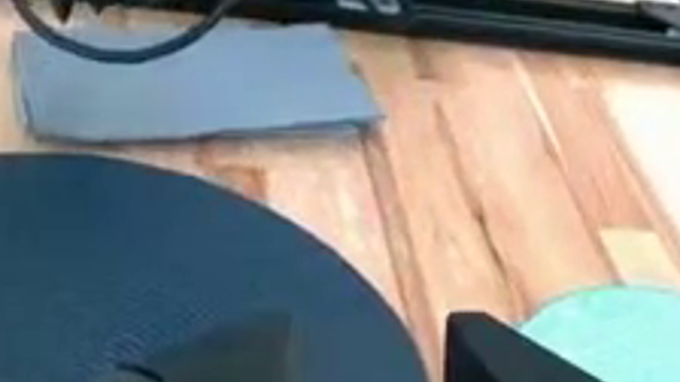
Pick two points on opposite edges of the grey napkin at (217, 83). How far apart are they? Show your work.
True size ≈ 24.4 cm
Endpoints: (20, 90), (360, 79)
Size in the image = √((360 − 20)² + (90 − 79)²) = 340 px
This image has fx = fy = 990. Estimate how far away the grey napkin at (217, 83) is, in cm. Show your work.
Distance from the camera = focal length × true size / size in the image = 990 × 24.4 / 340 = 71.0 cm
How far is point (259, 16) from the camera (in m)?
0.792
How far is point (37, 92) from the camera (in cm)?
65.4
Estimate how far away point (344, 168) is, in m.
0.653
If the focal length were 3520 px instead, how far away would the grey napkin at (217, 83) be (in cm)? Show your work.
Distance from the camera = focal length × true size / size in the image = 3520 × 24.4 / 340 = 252.6 cm
